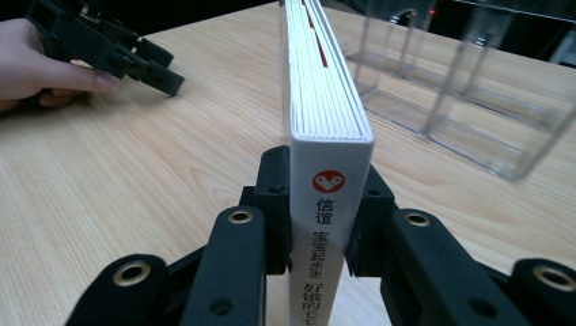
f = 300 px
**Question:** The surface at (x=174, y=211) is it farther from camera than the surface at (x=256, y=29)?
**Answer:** no

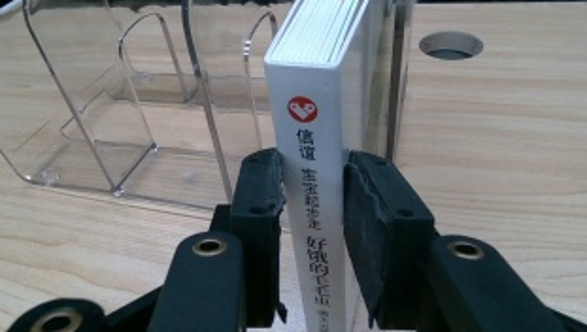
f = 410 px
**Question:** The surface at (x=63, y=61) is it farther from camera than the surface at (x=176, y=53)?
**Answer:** no

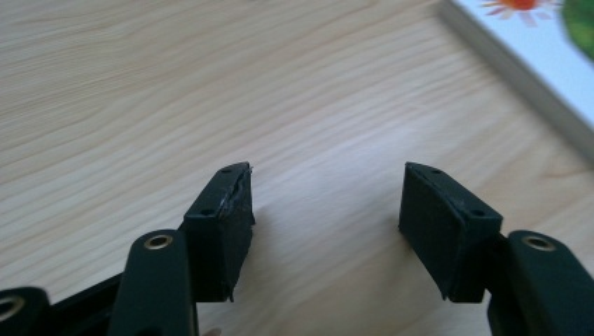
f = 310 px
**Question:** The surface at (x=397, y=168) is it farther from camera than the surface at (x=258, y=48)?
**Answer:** no

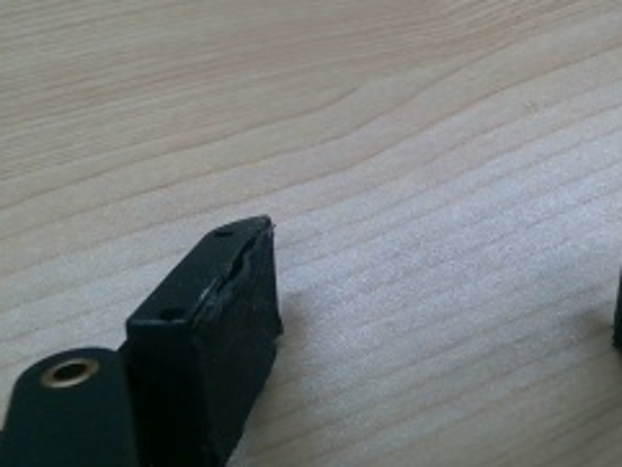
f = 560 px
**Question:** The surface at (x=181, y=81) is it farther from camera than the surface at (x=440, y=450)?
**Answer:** yes

